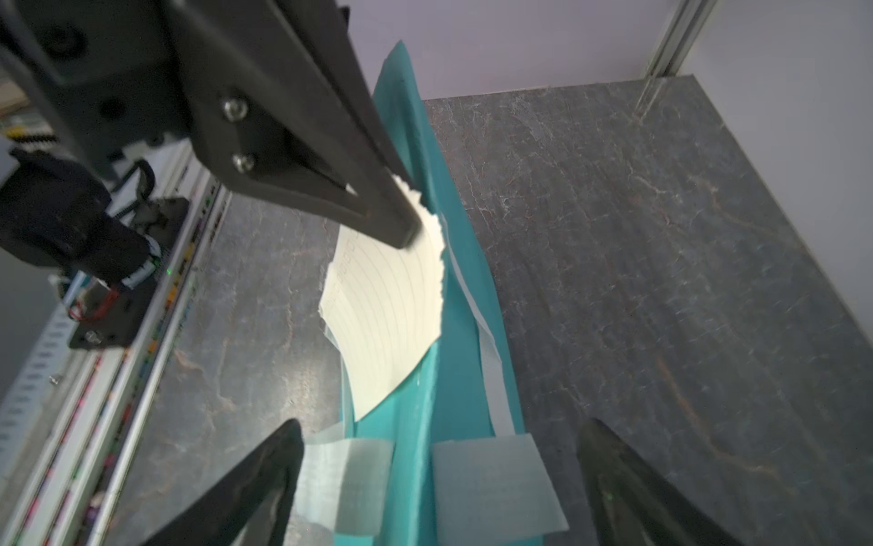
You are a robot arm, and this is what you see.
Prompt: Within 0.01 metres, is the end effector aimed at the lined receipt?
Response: No

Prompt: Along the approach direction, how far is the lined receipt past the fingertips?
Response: 0.047 metres

